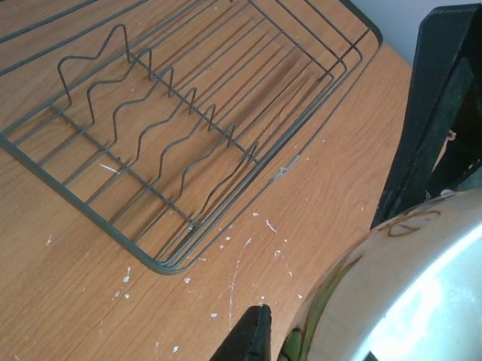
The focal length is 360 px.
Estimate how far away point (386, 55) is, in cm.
63.1
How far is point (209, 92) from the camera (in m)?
0.46
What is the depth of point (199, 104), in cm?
44.2
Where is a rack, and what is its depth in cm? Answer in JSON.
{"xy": [166, 126], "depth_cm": 42.3}
